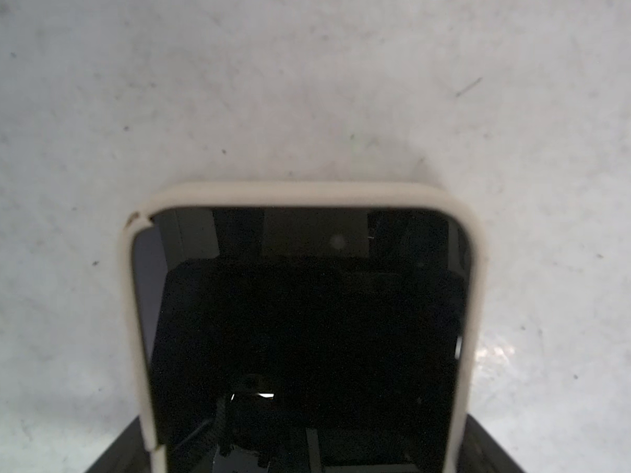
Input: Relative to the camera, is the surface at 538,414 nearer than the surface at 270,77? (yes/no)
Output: no
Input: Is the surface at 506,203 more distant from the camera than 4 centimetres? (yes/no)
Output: yes
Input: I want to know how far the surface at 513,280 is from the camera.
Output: 8.5 centimetres
